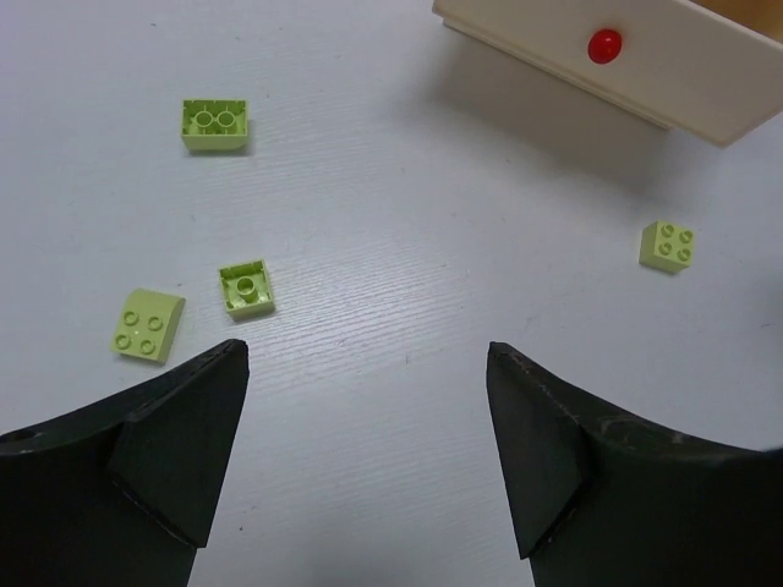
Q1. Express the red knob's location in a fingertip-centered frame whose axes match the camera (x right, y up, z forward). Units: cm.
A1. [14.0, 16.8, 13.8]

